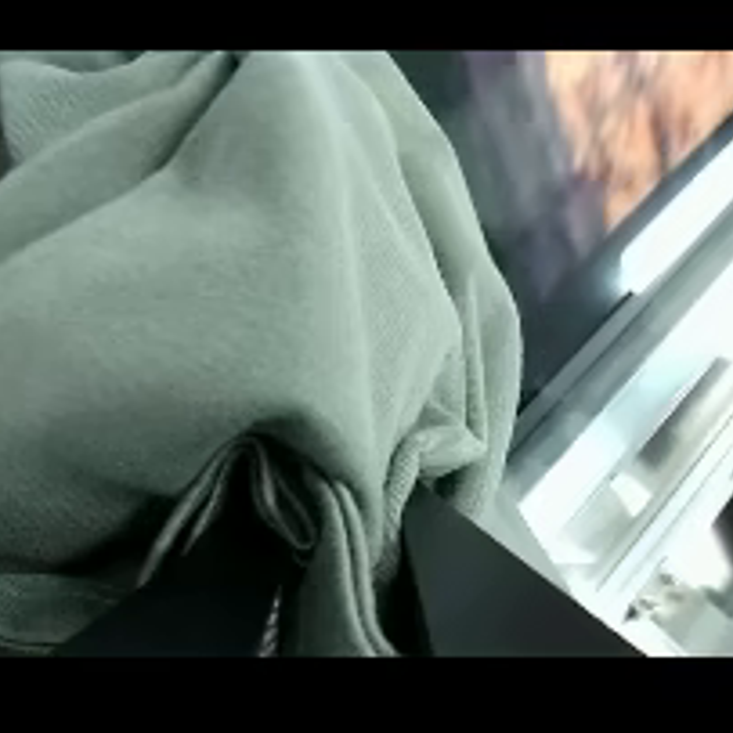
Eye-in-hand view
camera-to-pixel [648, 185] distance: 46.3 cm
camera-to-pixel [684, 583] distance: 51.0 cm
camera-to-pixel [525, 74] distance: 39.4 cm
camera-to-pixel [705, 305] distance: 50.7 cm
